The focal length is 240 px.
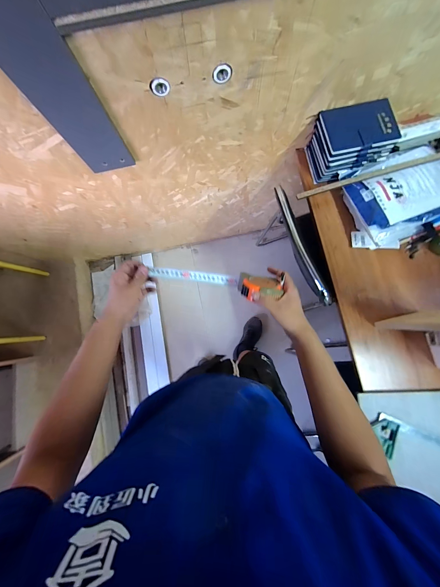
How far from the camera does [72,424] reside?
0.410 metres

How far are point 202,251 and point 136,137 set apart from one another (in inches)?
35.10

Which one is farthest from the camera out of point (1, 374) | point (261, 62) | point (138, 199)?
point (1, 374)

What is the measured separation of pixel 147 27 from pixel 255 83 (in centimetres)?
27.0

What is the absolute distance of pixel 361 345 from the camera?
0.756m

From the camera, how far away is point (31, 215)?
0.930 metres

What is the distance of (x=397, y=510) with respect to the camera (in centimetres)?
28.3

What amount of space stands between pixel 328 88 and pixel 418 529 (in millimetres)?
889

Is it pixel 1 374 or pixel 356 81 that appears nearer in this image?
pixel 356 81

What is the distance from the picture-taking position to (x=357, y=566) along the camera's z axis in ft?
0.617

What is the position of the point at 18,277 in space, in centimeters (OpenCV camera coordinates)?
(-109.6, -9.2, 133.7)

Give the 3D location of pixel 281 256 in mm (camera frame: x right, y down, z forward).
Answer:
(366, -226, 1442)

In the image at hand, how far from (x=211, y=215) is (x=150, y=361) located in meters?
0.880

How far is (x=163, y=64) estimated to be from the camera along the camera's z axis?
501 mm

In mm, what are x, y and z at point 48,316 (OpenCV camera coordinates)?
(-942, 119, 1359)

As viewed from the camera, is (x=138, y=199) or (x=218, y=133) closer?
(x=218, y=133)

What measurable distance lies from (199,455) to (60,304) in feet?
4.520

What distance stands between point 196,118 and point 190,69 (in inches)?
5.05

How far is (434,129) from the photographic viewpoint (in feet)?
2.457

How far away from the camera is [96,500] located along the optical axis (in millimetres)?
233

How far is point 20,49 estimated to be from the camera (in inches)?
16.59

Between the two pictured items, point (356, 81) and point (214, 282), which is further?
point (356, 81)

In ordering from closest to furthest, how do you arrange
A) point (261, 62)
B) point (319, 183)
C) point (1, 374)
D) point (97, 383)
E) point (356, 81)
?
point (97, 383) → point (261, 62) → point (356, 81) → point (319, 183) → point (1, 374)
